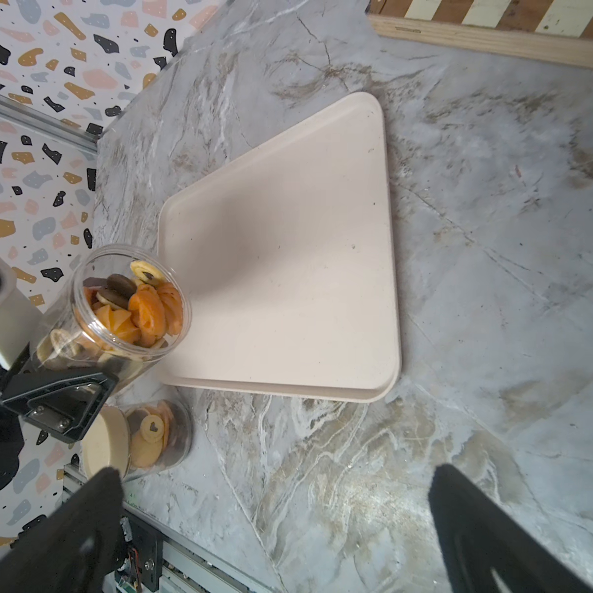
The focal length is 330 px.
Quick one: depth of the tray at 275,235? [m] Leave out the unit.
0.375
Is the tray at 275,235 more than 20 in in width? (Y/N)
N.
